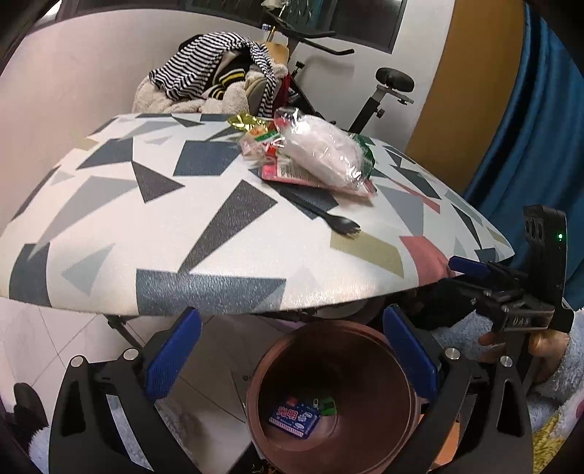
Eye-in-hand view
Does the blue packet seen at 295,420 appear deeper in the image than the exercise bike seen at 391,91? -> no
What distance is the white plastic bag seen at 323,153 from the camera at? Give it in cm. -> It's about 25.1 centimeters away.
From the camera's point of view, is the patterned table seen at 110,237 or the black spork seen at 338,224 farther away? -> The black spork is the more distant one.
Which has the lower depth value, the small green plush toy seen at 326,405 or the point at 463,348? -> Pretty sure it's the point at 463,348.
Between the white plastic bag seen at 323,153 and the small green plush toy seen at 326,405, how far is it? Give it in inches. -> Roughly 20.3 inches in a straight line.
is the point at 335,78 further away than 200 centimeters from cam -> no
